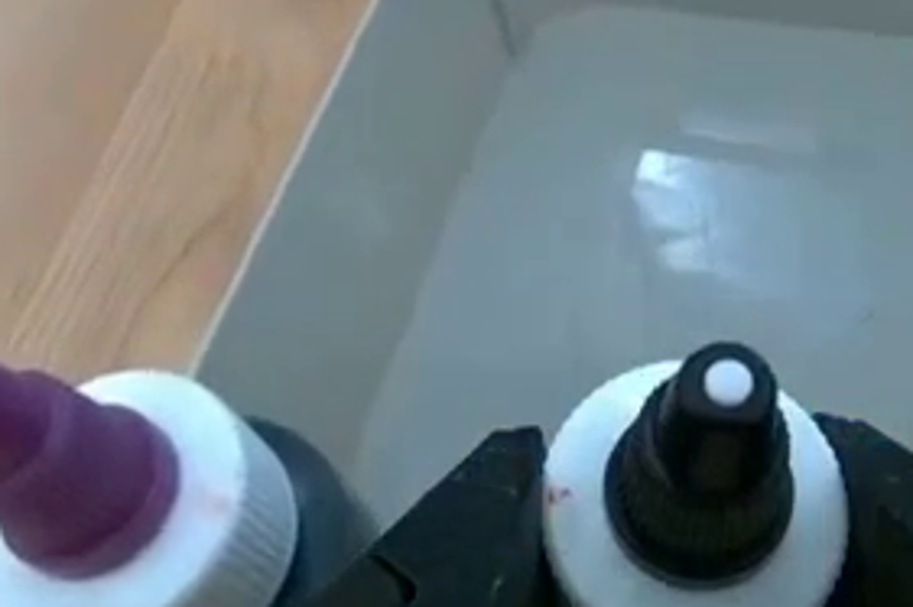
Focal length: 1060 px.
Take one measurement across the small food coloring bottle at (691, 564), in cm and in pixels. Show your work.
True size ≈ 2.4 cm
Endpoints: (550, 564), (839, 564)
Apparent size = 839 - 550 = 289 px
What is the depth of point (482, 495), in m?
0.087
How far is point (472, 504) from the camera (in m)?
0.085
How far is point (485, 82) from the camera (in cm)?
21.6
